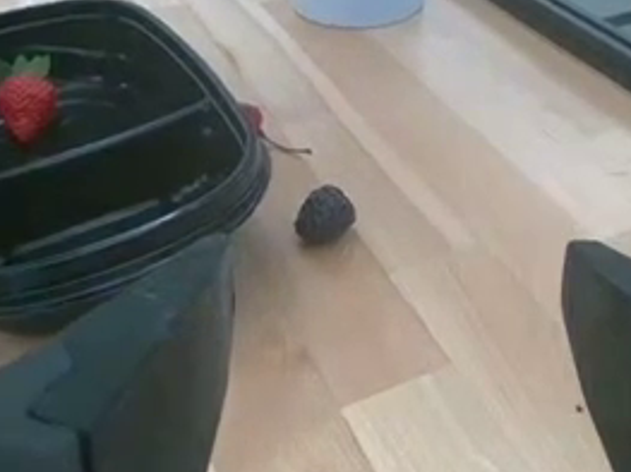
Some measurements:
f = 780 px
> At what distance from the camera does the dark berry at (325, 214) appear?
34.9 cm
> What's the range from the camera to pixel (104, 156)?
35.6 cm
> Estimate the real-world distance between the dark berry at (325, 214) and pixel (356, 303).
4.4 cm
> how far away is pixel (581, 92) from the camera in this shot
44.8 cm
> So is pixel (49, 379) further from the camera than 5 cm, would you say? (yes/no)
yes
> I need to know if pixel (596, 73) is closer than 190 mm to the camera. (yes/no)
no
